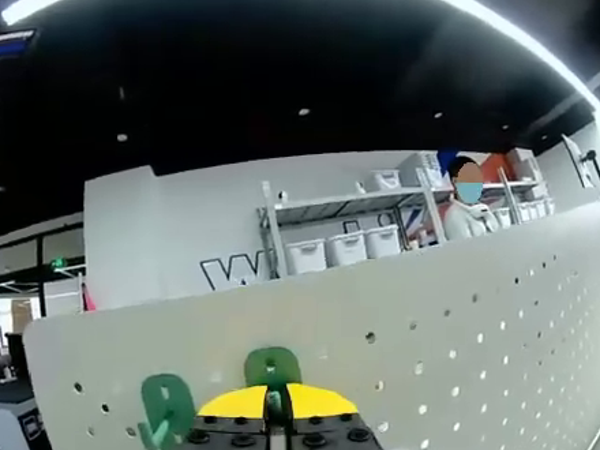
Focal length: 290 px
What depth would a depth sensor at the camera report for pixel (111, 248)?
About 225 centimetres from the camera.

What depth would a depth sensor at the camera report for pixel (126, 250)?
About 230 centimetres from the camera.

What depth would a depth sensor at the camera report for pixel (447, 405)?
About 13 centimetres from the camera.

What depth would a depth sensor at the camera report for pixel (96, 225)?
About 228 centimetres from the camera.

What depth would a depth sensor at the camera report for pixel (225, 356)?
About 12 centimetres from the camera.

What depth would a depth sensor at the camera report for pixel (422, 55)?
About 215 centimetres from the camera.

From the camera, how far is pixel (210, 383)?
About 11 centimetres.

